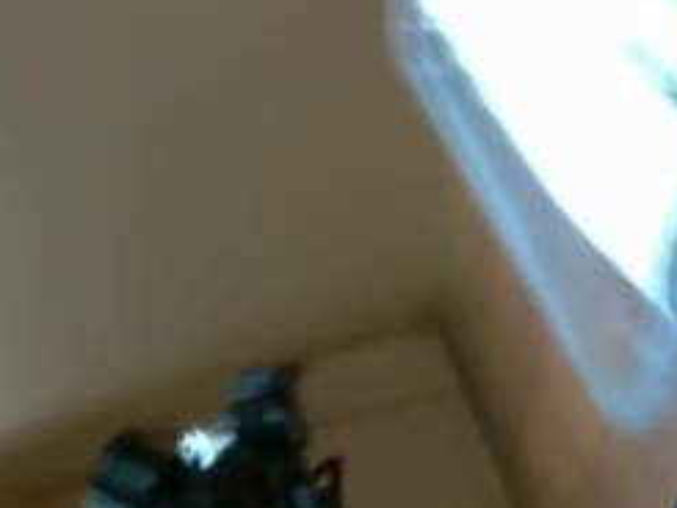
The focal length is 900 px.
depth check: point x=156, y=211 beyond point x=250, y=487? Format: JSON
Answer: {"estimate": true}
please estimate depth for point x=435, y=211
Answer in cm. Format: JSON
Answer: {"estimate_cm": 120.3}
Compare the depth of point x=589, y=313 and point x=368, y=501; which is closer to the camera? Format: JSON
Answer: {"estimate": "point x=589, y=313"}
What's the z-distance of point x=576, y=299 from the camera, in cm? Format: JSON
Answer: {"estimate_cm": 59.1}
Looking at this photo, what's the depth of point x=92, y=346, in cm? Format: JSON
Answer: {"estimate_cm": 121.3}
